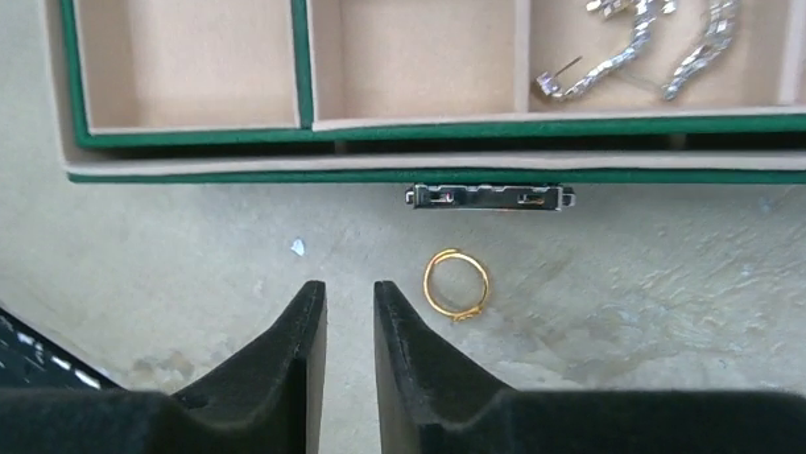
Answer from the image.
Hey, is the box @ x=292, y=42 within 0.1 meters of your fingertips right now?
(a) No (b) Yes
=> b
